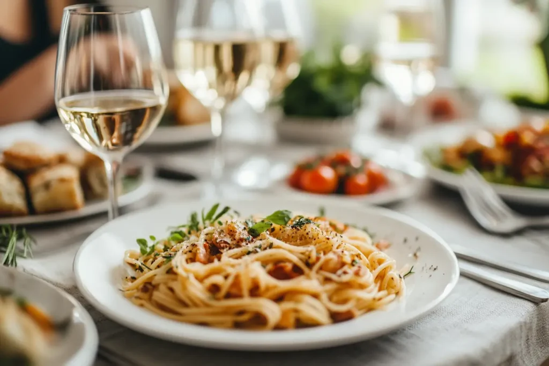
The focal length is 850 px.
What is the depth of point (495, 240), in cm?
80.7
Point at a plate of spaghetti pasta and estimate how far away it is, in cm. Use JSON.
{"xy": [264, 273], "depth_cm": 60.7}
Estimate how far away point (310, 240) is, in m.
0.653
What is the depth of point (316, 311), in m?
0.580
